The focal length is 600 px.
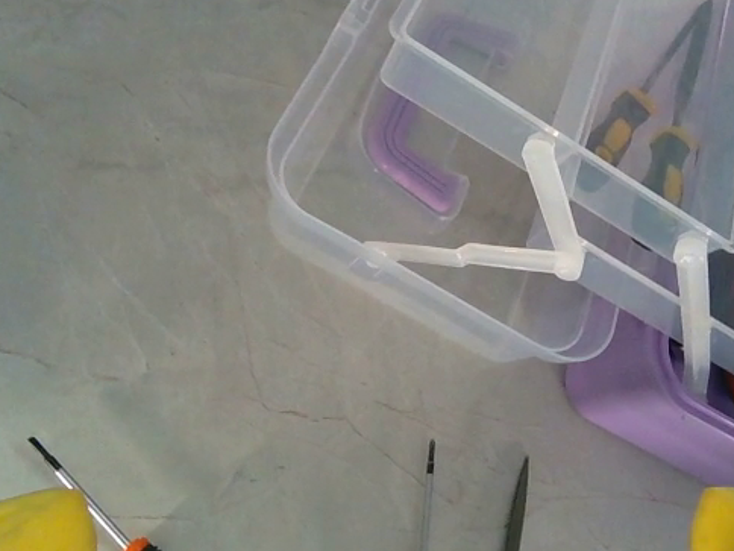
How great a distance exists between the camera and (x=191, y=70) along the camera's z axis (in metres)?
0.28

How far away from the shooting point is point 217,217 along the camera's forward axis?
262 millimetres

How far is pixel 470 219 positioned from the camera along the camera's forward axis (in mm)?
308

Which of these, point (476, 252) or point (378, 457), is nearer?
point (476, 252)

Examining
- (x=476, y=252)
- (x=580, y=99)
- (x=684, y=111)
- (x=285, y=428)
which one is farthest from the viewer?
(x=684, y=111)

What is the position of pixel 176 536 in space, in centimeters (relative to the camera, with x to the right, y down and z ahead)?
(-6.9, 9.5, 21.4)

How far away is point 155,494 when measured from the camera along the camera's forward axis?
0.22m

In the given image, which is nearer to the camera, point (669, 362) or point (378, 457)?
point (669, 362)

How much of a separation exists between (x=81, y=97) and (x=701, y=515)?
26.9 cm

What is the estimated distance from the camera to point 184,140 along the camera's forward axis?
10.58 inches

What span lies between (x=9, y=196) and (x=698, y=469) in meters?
0.33

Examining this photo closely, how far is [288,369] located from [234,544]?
70mm

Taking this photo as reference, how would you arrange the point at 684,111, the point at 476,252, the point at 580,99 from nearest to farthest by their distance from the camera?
the point at 580,99 < the point at 476,252 < the point at 684,111

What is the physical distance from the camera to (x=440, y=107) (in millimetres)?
175

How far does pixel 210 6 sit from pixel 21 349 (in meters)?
0.18

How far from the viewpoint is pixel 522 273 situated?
12.07 inches

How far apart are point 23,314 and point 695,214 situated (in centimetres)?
24.4

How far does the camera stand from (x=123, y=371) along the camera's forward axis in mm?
227

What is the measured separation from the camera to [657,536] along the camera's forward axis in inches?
11.08

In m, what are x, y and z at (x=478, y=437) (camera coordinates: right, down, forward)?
(0.051, 0.074, 0.268)

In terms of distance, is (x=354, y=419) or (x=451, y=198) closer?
(x=354, y=419)

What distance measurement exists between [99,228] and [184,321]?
0.05m

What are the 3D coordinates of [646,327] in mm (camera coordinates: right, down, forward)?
(112, 21, 233)
